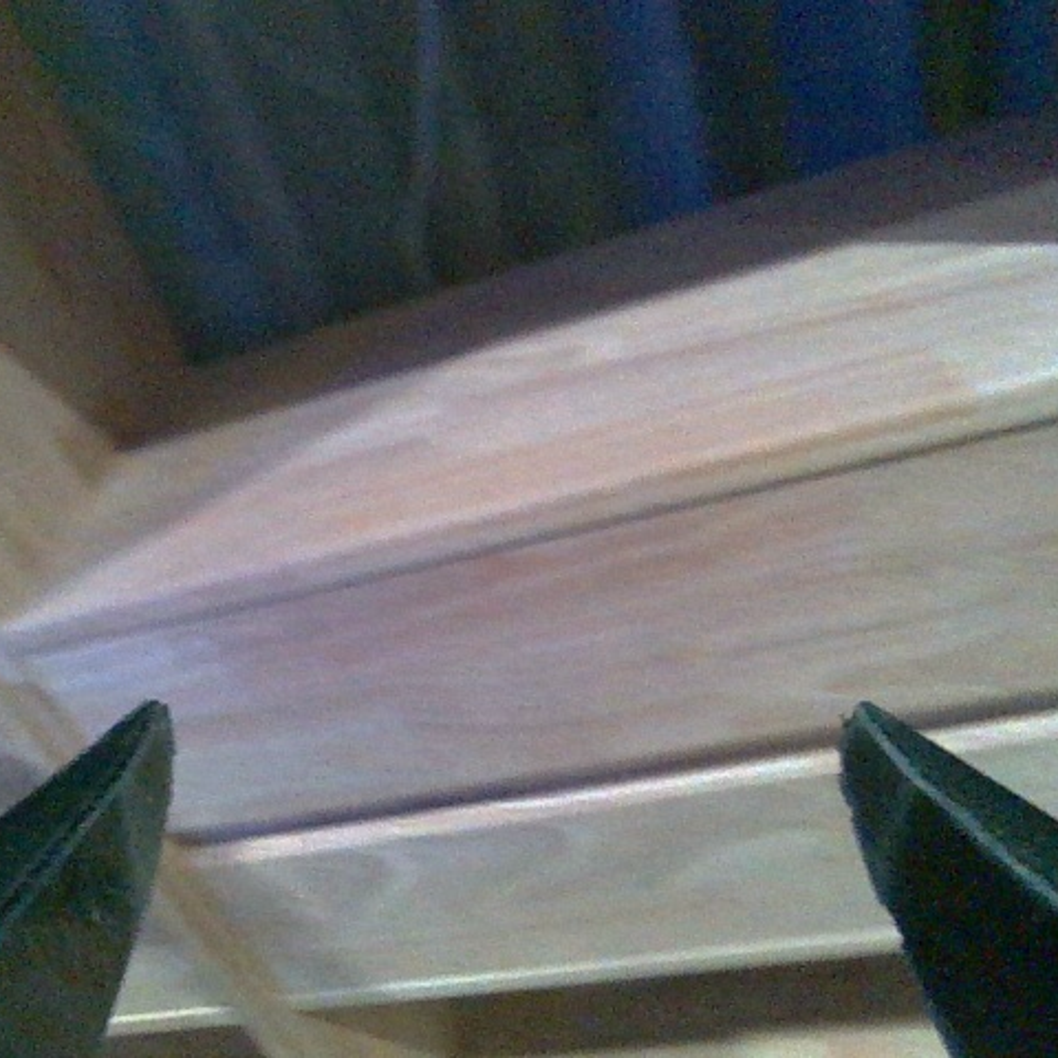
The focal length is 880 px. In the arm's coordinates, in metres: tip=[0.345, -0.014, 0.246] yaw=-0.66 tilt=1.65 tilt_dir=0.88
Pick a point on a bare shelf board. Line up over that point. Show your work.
Bare shelf board: pixel (607, 640)
Spot straight below the gripper: below the image
Gap right in the image: about 0.018 m
Gap up in the image: about 0.234 m
Image right, in the arm's axes = (cos(yaw), sin(yaw)) = (cos(-0.66), sin(-0.66)) = (0.790, -0.613)
Image up, in the arm's axes = (-sin(yaw), cos(yaw)) = (0.613, 0.790)
Move = gap right * image right + gap up * image up = 0.018 * (0.790, -0.613) + 0.234 * (0.613, 0.790) = (0.158, 0.174) m
New position = tip + move = (0.345, -0.014) + (0.158, 0.174) = (0.503, 0.160) m
Length of the move = sqrt(0.158^2 + 0.174^2) = 0.235 m
Lined up already (within 0.02 m)? 0.235 >= 0.02, so no
